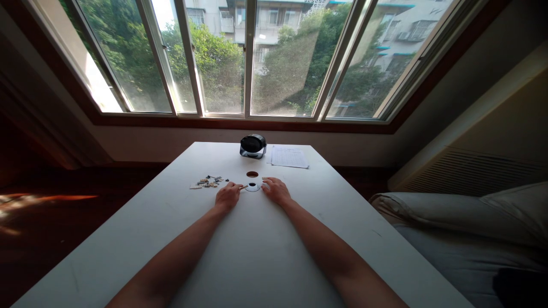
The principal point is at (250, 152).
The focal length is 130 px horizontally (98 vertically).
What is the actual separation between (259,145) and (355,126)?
155.1cm

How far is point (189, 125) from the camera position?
58.02 inches

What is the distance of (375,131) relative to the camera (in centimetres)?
169.7

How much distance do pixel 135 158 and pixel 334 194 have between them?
2.489 meters

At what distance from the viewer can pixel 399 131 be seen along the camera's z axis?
1.611m

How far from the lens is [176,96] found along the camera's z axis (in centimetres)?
130.7

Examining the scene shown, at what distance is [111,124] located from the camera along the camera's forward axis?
61.44 inches

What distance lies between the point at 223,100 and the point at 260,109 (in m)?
5.805

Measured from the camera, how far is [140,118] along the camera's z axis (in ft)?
4.787

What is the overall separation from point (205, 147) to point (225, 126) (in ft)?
2.083

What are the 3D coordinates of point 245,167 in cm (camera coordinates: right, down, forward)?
(-2.9, 10.8, 74.3)

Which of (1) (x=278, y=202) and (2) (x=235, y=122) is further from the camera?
(2) (x=235, y=122)

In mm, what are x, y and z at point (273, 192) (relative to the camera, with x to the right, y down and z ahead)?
(88, 198, 500)

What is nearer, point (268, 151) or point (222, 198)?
point (222, 198)

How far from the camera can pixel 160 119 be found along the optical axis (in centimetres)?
145.2

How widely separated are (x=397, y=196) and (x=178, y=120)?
2.053m

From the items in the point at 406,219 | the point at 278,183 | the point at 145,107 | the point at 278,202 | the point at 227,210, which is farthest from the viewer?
the point at 145,107

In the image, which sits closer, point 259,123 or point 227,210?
point 227,210

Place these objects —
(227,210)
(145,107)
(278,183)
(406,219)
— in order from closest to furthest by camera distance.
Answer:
(227,210) → (278,183) → (406,219) → (145,107)

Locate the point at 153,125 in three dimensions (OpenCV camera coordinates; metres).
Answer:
(-1.113, -0.417, 1.536)

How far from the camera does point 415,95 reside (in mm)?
1263

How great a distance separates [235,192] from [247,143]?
0.397m

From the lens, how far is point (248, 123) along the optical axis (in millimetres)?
1501
